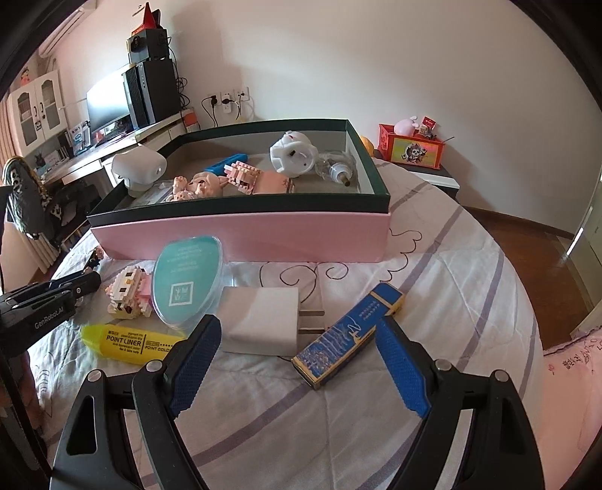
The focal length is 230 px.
Distance of the white charger plug located at (x=263, y=320) from the lens?
Options: 9.8in | 4.8in
4.8in
As seen in the photo, which lies farther from the camera: the point at (x=435, y=378) or the yellow Point Liner marker located at (x=127, y=343)?
Options: the yellow Point Liner marker located at (x=127, y=343) | the point at (x=435, y=378)
the yellow Point Liner marker located at (x=127, y=343)
Checking: how far is the red box located at (x=412, y=149) from my camera right now?
Options: 25.5in | 37.3in
37.3in
Is the point at (x=307, y=261) nearer the camera than the blue carton located at (x=346, y=336), or is it the reverse?
Options: the blue carton located at (x=346, y=336) | the point at (x=307, y=261)
the blue carton located at (x=346, y=336)
Please tell me whether the point at (x=482, y=193) or the point at (x=456, y=306) is farther from the camera.
Options: the point at (x=482, y=193) | the point at (x=456, y=306)
the point at (x=482, y=193)
depth of the point at (x=216, y=84) relative to the point at (x=154, y=354), how much more
Options: 18.3in | 61.3in | 33.5in | 112.1in
33.5in
At what distance from the camera does the point at (x=231, y=437) appear?
Options: 1.8in | 2.5in | 3.5in | 5.0in
3.5in
Checking: how far is the blue carton located at (x=346, y=336) from the red box located at (x=412, y=149)?
Options: 95.9in | 45.1in | 21.2in
45.1in
